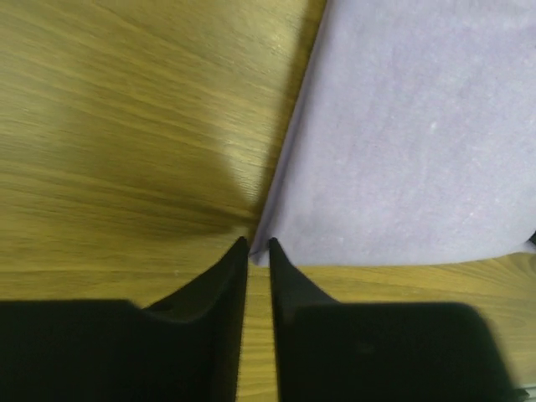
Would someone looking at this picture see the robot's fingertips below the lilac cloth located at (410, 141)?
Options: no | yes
yes
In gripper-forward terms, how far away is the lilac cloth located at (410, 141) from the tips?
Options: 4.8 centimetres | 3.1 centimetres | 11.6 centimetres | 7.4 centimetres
4.8 centimetres
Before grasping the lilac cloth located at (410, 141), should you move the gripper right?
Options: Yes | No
Yes
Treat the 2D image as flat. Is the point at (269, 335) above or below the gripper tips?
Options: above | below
below
